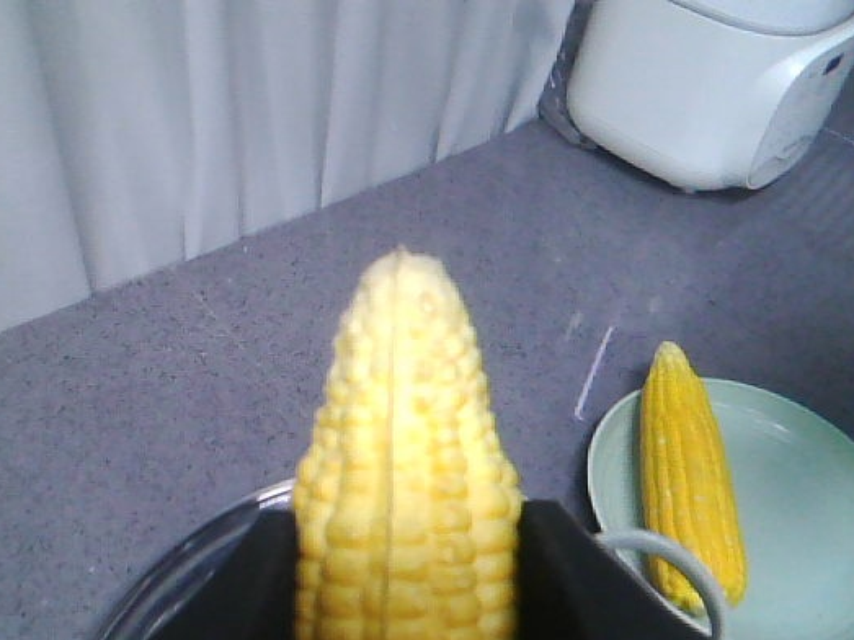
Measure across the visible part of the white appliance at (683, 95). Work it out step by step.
Physical size ≈ 23.0 cm
Edges: (567, 95), (836, 95)
Apparent size = 836 − 567 = 269 px
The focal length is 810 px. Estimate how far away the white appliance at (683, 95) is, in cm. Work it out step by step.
Distance from the camera = focal length × physical size ÷ apparent size = 810 × 23.0 ÷ 269 = 69.3 cm
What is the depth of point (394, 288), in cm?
11.7
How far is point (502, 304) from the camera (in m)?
0.62
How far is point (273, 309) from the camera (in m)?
0.59
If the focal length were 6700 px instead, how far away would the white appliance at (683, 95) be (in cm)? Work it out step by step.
Distance from the camera = focal length × physical size ÷ apparent size = 6700 × 23.0 ÷ 269 = 572.9 cm
